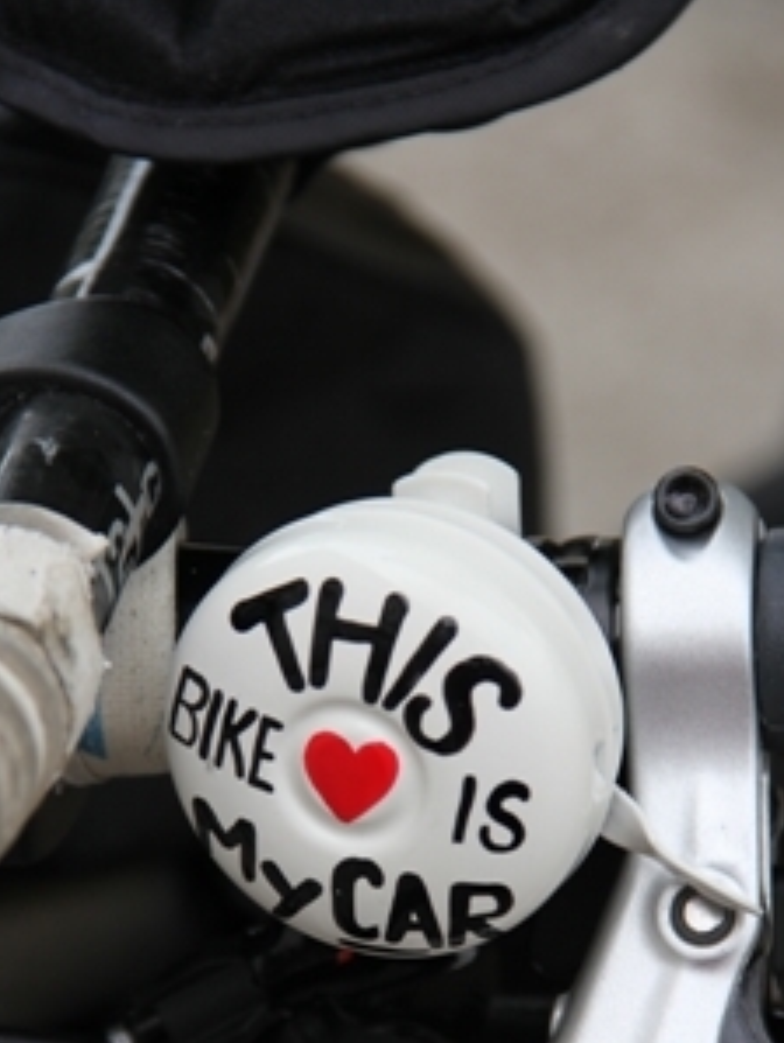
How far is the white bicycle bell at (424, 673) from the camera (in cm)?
71.5
